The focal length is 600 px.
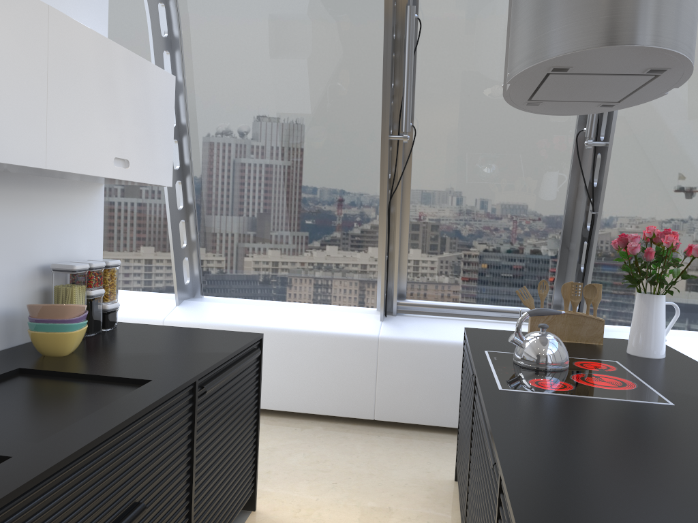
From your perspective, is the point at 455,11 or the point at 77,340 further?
the point at 455,11

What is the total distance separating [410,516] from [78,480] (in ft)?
6.25

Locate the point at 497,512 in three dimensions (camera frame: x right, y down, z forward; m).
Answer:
(0.35, 0.59, 1.41)

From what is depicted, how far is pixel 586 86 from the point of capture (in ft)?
7.29

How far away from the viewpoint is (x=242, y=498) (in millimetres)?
2687

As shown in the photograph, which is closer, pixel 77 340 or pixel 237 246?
pixel 77 340

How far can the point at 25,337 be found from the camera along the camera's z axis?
2.40 meters

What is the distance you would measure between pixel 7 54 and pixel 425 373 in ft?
10.0

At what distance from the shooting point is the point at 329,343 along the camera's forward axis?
413cm

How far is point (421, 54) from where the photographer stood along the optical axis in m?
3.93

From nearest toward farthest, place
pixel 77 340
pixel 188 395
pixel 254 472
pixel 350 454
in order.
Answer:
1. pixel 188 395
2. pixel 77 340
3. pixel 254 472
4. pixel 350 454

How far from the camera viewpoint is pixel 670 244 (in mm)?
2622

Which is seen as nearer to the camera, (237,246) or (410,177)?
(410,177)

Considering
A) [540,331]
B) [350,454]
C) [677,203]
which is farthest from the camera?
[677,203]

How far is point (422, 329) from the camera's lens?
164 inches

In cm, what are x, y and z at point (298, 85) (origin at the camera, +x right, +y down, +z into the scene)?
(-35, -120, 412)

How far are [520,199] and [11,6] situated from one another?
10.6ft

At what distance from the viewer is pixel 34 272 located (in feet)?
7.98

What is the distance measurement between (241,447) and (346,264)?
2.09 metres

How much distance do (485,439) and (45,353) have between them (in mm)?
1568

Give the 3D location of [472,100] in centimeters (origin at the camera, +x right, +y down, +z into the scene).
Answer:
(81, -106, 397)

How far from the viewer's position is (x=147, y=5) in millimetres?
3778

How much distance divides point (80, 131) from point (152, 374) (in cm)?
88
